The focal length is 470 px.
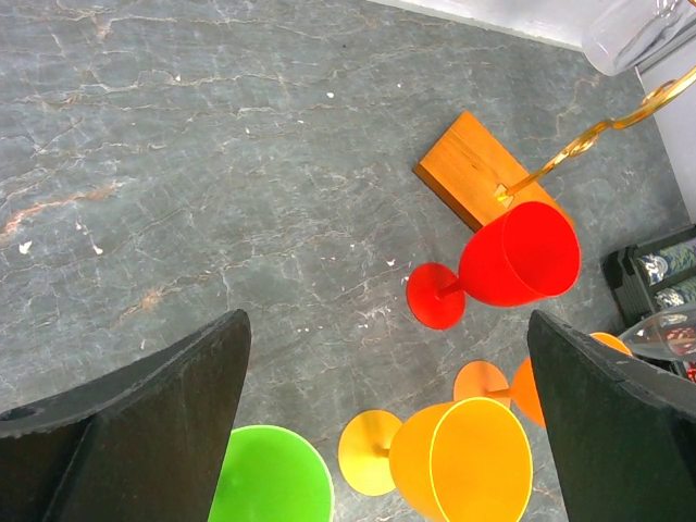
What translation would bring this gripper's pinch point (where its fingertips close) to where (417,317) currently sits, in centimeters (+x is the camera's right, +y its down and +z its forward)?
(5.9, 4.0, 34.1)

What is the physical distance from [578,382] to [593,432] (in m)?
0.012

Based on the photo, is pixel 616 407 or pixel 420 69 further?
pixel 420 69

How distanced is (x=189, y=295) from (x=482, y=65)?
1.652 ft

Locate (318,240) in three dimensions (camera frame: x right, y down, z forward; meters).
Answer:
(-0.029, -0.020, 0.475)

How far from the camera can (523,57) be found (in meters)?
0.693

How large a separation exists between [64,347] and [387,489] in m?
0.292

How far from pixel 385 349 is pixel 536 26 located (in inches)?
22.98

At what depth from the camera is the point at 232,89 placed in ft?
1.609

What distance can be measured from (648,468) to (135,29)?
53.5 cm

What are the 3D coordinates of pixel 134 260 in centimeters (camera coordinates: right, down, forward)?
(-17.6, 0.0, 40.9)

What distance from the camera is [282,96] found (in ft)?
1.674

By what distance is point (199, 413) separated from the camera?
0.112m

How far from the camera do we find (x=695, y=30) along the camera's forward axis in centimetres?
75.3

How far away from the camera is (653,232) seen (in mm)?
694

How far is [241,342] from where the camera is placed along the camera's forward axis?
0.144m

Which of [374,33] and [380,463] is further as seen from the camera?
[374,33]

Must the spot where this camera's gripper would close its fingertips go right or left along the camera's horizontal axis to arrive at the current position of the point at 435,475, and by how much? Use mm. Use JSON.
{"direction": "right", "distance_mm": 55}

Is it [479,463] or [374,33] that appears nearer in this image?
[479,463]

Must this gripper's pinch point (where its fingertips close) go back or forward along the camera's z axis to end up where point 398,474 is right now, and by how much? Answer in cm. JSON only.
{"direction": "forward", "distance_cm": 17.3}

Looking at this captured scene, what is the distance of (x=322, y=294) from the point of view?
461 millimetres

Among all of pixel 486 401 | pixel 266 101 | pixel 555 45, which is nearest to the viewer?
pixel 486 401

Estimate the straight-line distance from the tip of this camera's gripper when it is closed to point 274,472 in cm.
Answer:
19.1

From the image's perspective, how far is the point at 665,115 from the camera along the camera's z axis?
801 millimetres

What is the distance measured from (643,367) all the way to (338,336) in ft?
1.227

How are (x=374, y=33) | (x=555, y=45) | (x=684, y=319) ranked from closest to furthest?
(x=684, y=319)
(x=374, y=33)
(x=555, y=45)

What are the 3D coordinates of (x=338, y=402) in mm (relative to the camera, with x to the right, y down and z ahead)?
(-8, 131, 435)
